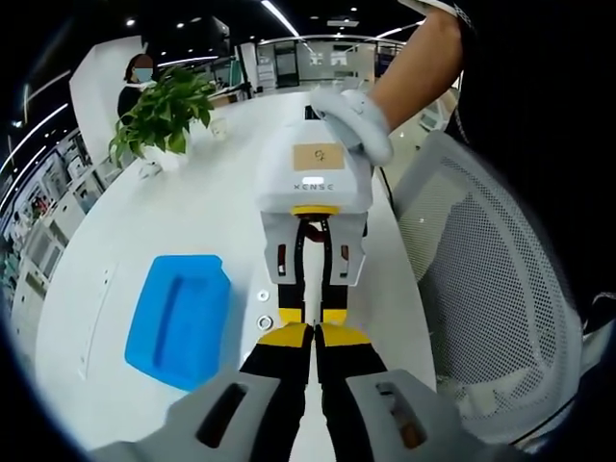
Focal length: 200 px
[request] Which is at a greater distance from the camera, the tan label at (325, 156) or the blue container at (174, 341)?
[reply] That would be the blue container.
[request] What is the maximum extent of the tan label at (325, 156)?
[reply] Approximately 2.4 centimetres.
